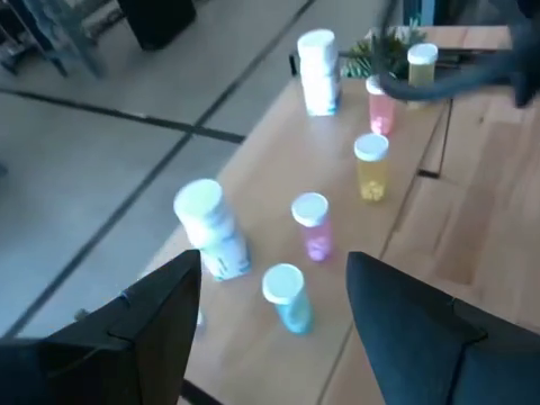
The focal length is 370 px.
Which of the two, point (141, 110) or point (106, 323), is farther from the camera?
point (141, 110)

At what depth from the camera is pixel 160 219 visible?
5.833 ft

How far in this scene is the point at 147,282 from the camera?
0.079 m

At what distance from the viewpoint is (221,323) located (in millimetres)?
293

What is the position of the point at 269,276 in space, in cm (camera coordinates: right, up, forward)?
(-0.1, -4.9, 24.2)

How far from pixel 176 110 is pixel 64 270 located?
129.7 centimetres

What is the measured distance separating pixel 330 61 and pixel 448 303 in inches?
14.40

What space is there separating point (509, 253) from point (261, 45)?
2741mm

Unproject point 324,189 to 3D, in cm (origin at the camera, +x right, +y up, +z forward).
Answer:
(5.3, 1.3, 36.0)

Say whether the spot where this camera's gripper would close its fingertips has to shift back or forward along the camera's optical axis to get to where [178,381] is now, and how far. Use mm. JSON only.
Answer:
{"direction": "back", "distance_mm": 28}

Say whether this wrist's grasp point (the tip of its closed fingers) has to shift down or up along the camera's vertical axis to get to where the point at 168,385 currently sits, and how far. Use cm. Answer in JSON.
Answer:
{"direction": "down", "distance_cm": 1.8}

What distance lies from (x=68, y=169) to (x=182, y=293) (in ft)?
8.378

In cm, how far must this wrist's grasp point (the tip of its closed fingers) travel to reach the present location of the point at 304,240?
19.0

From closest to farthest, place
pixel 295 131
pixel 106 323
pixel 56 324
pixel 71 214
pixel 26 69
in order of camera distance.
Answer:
pixel 106 323, pixel 295 131, pixel 56 324, pixel 71 214, pixel 26 69

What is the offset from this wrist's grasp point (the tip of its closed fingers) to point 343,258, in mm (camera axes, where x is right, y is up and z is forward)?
(57, -26, 197)

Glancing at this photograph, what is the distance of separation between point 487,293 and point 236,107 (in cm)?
212.0

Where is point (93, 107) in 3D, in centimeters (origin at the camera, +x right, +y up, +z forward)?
(-141.5, 76.4, 283.8)

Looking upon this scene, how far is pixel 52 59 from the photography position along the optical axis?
3426 millimetres

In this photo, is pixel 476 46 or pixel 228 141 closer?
pixel 476 46

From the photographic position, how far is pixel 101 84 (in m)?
3.073

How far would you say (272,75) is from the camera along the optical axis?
8.203 ft

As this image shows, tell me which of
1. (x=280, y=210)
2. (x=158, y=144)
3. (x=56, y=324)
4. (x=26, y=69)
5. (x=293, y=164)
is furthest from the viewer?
(x=26, y=69)

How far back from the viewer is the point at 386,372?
85mm

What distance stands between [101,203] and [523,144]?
75.99 inches

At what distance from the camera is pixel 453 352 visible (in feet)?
0.207

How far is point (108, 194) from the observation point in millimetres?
2003
